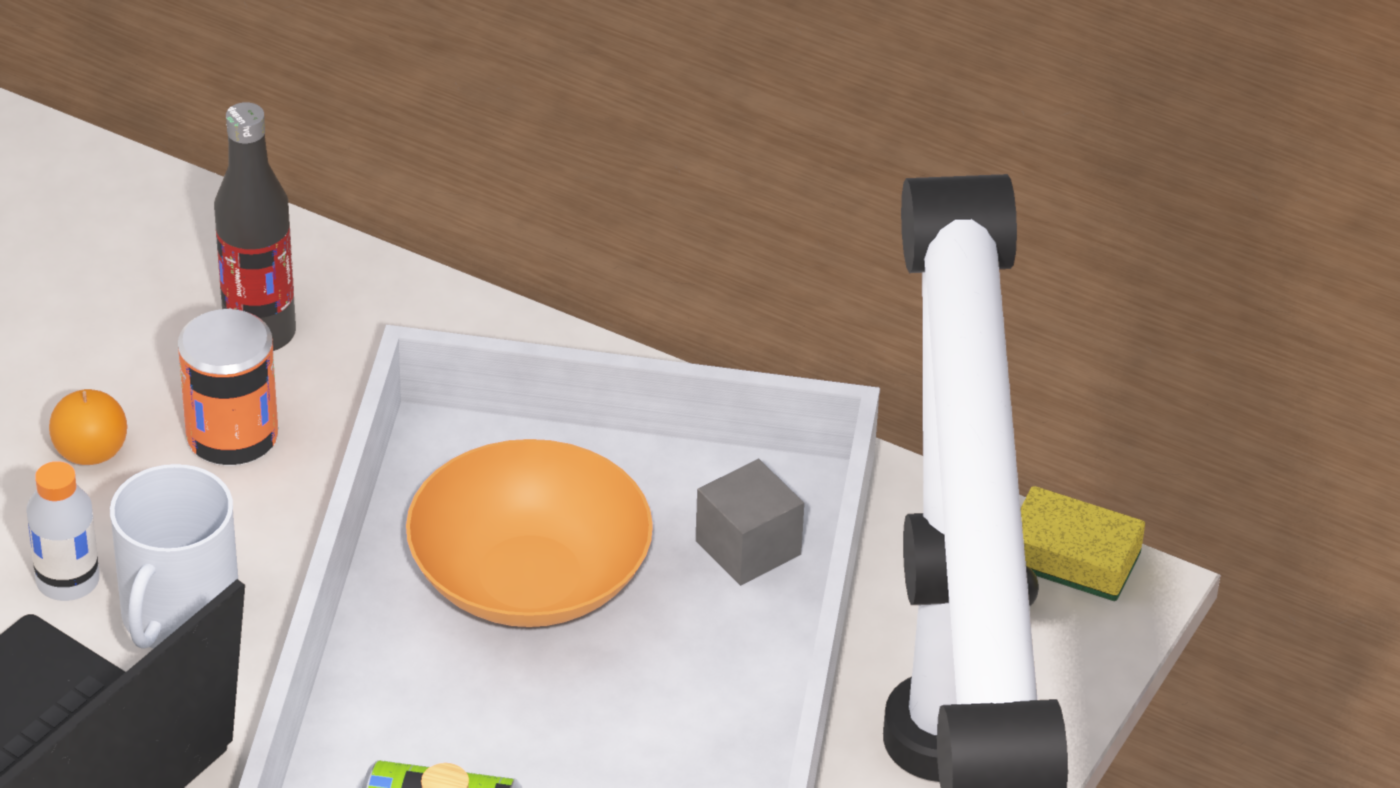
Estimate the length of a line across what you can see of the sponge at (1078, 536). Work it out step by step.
True size: about 6.8 cm
Edges: (1063, 584), (1089, 504)
Size in pixels = sqrt((1089 - 1063)^2 + (584 - 504)^2) = 84 px
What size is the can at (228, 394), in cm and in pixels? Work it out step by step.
True size: about 12.6 cm
Edges: (223, 309), (233, 465)
Size in pixels = sqrt((233 - 223)^2 + (465 - 309)^2) = 156 px
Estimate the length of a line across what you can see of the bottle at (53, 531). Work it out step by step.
True size: about 4.9 cm
Edges: (29, 534), (93, 527)
Size in pixels = sqrt((93 - 29)^2 + (534 - 527)^2) = 64 px
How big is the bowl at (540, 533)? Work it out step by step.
True size: about 18.8 cm
Edges: (407, 533), (651, 533)
Size in pixels = 651 - 407 = 244 px
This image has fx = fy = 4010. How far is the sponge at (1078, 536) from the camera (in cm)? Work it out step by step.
Depth = focal length * true size / size in pixels = 4010 * 6.8 / 84 = 324.6 cm
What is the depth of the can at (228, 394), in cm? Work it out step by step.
Depth = focal length * true size / size in pixels = 4010 * 12.6 / 156 = 323.9 cm
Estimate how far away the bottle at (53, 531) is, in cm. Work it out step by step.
Depth = focal length * true size / size in pixels = 4010 * 4.9 / 64 = 307.0 cm
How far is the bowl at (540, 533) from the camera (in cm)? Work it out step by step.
Depth = focal length * true size / size in pixels = 4010 * 18.8 / 244 = 309.0 cm
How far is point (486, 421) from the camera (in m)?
3.25
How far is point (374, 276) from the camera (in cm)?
337.3
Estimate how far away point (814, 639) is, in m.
3.08
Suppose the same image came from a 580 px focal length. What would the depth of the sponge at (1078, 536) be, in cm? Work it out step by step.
Depth = focal length * true size / size in pixels = 580 * 6.8 / 84 = 47.0 cm
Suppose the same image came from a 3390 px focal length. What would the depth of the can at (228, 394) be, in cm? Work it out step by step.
Depth = focal length * true size / size in pixels = 3390 * 12.6 / 156 = 273.8 cm
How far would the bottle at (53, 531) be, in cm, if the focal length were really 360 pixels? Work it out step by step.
Depth = focal length * true size / size in pixels = 360 * 4.9 / 64 = 27.6 cm
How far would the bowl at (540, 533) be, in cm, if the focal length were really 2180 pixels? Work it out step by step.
Depth = focal length * true size / size in pixels = 2180 * 18.8 / 244 = 168.0 cm
